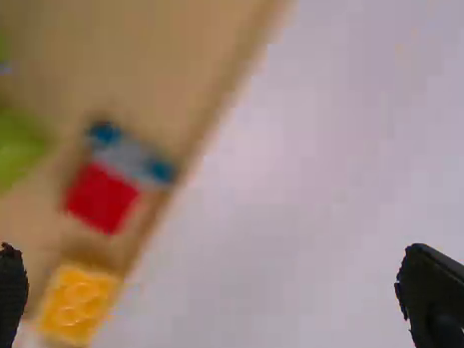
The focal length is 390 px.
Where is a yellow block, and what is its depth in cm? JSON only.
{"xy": [77, 302], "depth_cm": 23.3}
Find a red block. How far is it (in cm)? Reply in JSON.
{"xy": [101, 196], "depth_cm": 21.0}
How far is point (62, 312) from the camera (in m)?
0.233
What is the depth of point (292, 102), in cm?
22.7
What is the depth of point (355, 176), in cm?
24.9
